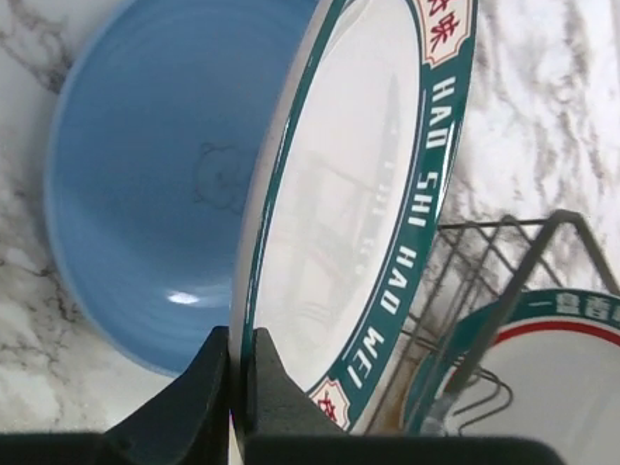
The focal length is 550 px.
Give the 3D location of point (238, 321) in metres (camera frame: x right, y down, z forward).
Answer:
(-0.016, 0.020, 0.120)

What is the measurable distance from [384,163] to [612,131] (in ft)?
1.682

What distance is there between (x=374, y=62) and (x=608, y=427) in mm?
275

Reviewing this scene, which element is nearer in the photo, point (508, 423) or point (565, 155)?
point (508, 423)

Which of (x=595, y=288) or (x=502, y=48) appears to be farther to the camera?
(x=595, y=288)

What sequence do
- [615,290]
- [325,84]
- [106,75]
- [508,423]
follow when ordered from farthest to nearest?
[615,290] → [508,423] → [106,75] → [325,84]

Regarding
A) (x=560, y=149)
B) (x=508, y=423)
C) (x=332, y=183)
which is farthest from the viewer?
(x=560, y=149)

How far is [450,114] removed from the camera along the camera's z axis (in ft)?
0.821

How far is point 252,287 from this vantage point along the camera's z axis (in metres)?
0.119

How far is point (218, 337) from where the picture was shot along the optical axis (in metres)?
0.132

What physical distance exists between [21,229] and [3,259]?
1.4cm

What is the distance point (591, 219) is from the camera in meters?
0.646

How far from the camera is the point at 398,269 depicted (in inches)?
10.45

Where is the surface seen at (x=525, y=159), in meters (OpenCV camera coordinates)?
(0.191, -0.064, 0.511)

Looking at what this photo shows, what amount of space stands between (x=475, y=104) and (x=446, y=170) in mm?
199

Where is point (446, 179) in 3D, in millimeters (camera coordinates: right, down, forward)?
(63, -24, 265)

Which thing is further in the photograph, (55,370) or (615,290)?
(615,290)

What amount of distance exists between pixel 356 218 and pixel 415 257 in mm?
59

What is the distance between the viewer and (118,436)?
74 mm

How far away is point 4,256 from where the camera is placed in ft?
0.718

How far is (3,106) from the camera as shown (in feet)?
0.689

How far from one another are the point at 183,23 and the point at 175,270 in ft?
0.379

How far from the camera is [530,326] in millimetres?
393
